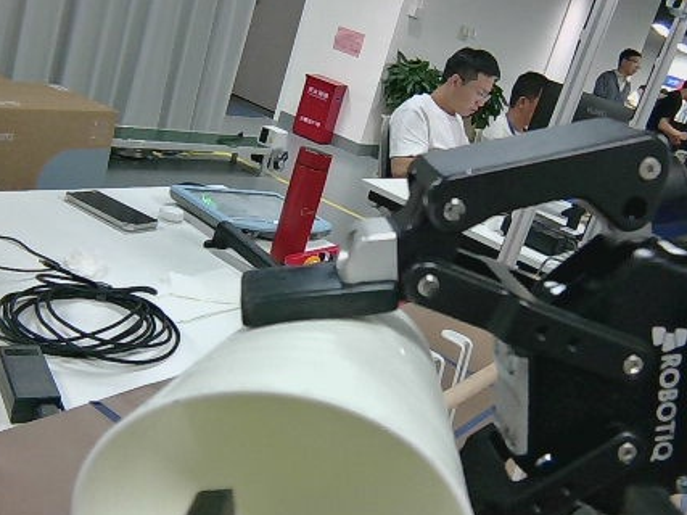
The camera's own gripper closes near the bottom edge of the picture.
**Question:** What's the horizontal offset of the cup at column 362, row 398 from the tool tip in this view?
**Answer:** Looks like 1.6 centimetres to the left.

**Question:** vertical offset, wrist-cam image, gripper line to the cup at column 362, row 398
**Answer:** Looks like 2.9 centimetres up.

